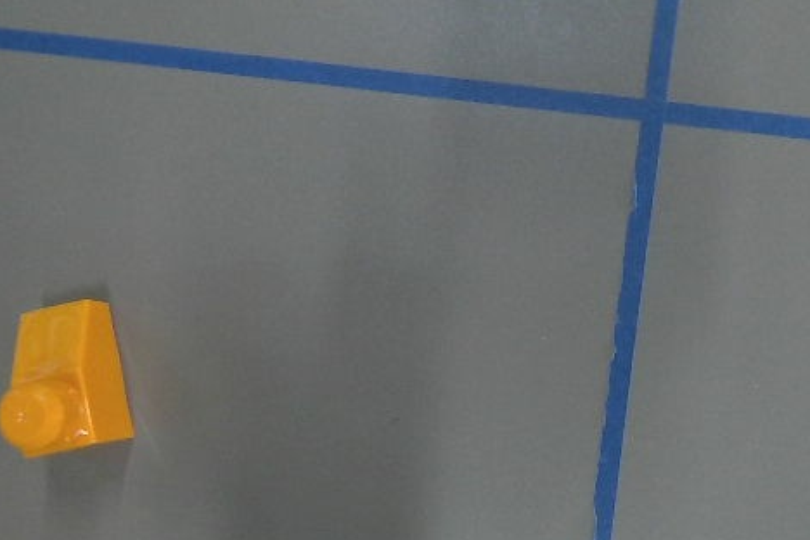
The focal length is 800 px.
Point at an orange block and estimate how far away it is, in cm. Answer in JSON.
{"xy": [64, 404], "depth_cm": 31.8}
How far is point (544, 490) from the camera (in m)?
0.357
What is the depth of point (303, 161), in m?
0.365
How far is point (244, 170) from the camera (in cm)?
36.6
